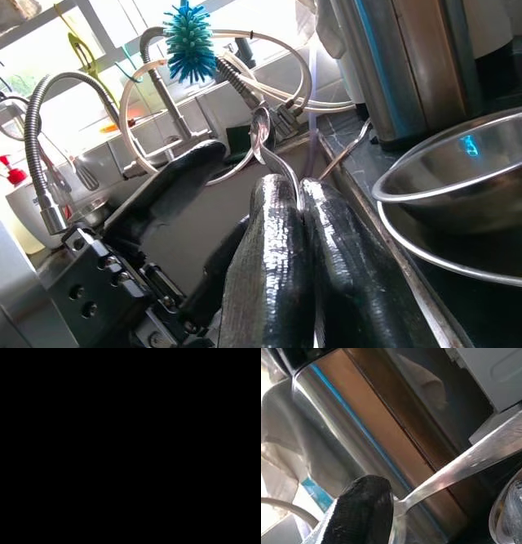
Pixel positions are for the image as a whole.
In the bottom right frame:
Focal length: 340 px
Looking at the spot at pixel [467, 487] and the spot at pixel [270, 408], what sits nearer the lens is the spot at pixel [467, 487].
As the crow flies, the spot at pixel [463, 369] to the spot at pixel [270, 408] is 421 millimeters.
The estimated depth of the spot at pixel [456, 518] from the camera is 348 millimeters.
